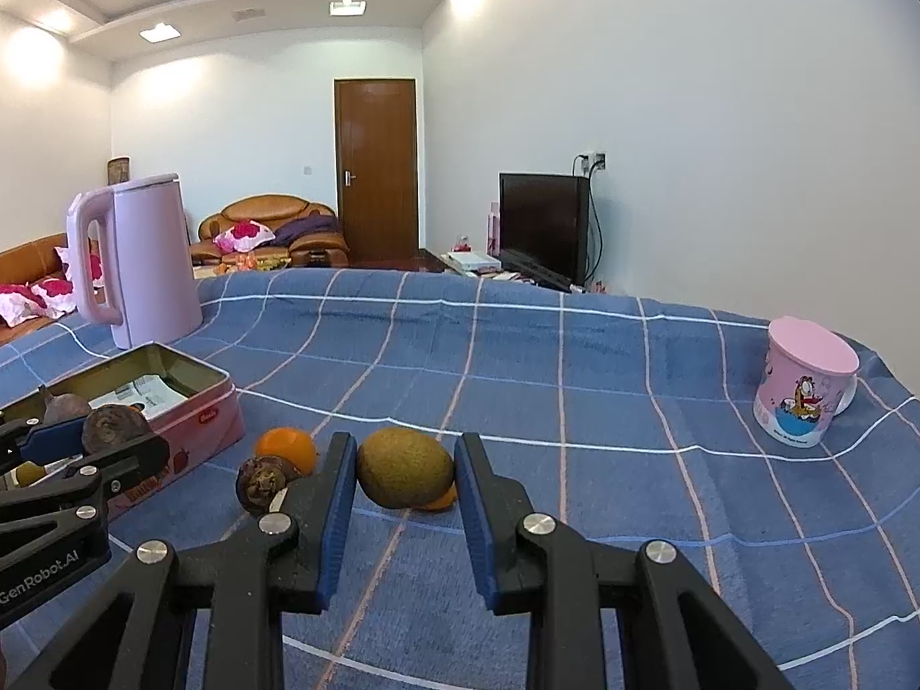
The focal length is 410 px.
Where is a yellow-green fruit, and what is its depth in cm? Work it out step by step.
Position in the image: (402, 467)
Edge pixels: (405, 428), (405, 507)
Span in the image = 507 - 428 = 79 px
Physical span ≈ 2.3 cm
Distance = focal length × physical span / span in the image = 410 × 2.3 / 79 = 11.9 cm
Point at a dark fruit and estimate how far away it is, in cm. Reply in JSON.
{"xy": [261, 477], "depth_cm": 20.7}
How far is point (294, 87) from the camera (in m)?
3.697
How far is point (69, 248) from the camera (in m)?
0.359
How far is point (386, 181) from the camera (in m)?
4.271
